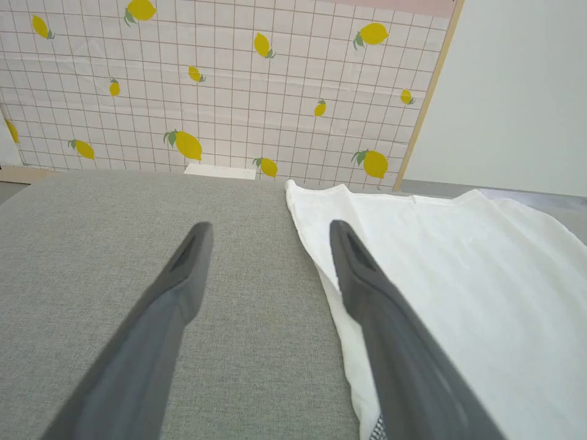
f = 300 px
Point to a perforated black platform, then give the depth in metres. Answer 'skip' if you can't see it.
skip

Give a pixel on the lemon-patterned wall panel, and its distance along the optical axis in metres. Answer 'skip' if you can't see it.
(211, 91), 0.817 m

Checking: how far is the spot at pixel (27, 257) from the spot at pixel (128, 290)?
0.122 m

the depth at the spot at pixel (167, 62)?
0.765 m

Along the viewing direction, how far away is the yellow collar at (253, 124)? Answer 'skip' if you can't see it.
skip

